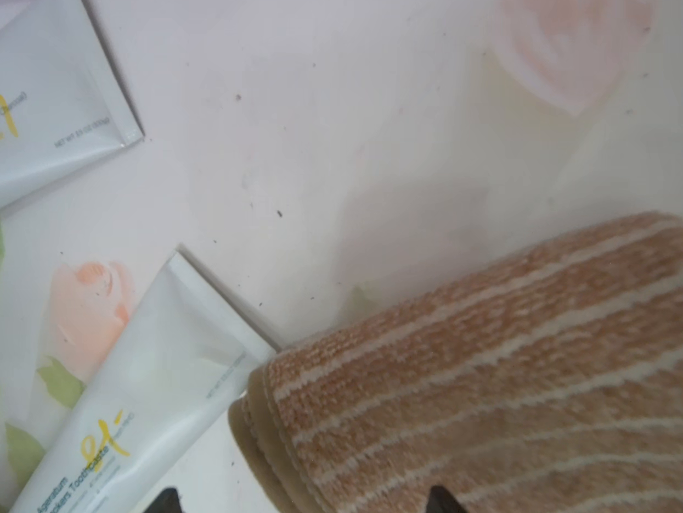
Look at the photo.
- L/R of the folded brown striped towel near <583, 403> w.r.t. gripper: right
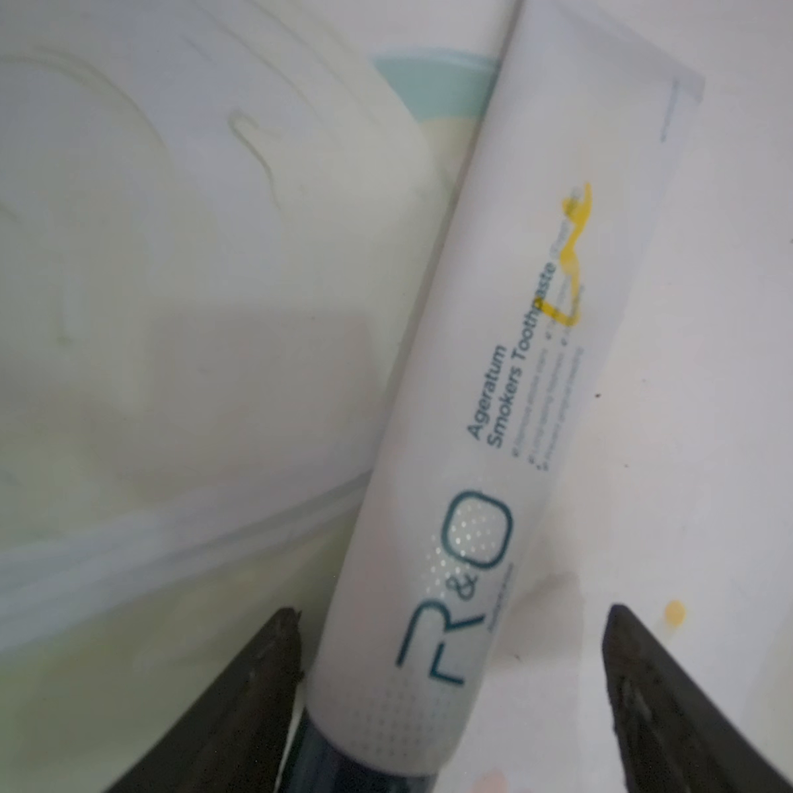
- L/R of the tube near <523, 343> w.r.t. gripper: right
